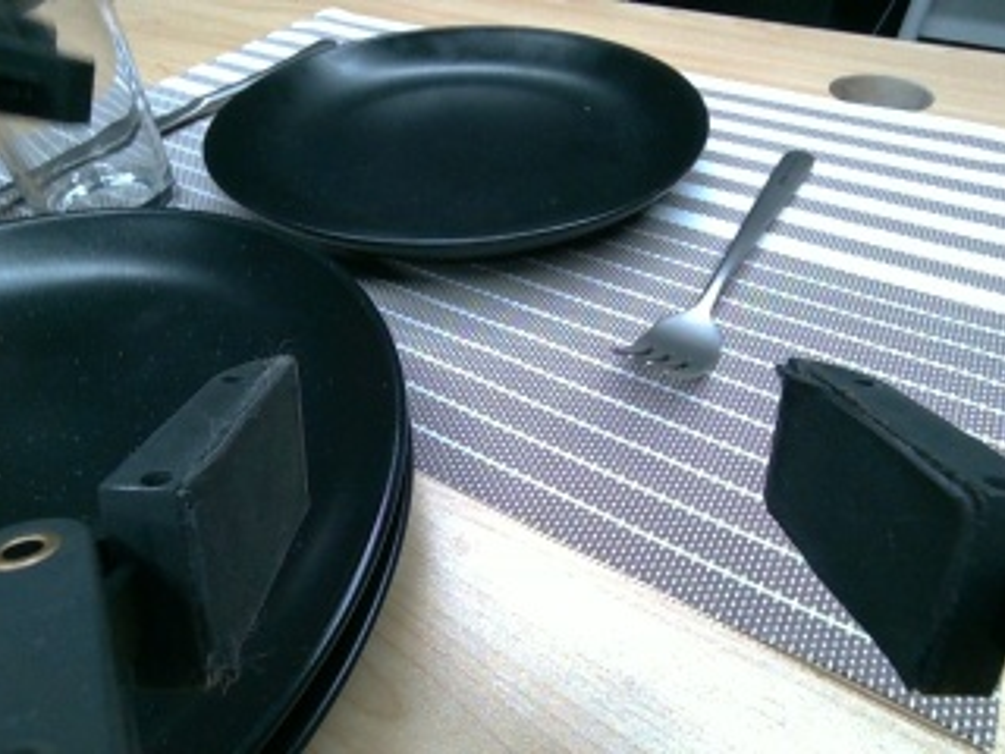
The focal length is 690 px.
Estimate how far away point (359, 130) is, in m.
0.326
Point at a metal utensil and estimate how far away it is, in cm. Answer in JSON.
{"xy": [676, 347], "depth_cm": 21.7}
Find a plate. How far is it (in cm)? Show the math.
Position in the image: (469, 142)
Endpoints: (205, 144), (701, 144)
Span in pixels = 701 - 205 = 496 px
Actual span ≈ 20.2 cm
Distance from the camera = focal length * actual span / span in pixels = 690 * 20.2 / 496 = 28.1 cm
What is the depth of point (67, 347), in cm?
20.5
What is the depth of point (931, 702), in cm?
14.1
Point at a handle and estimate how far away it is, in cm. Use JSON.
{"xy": [793, 168], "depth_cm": 29.1}
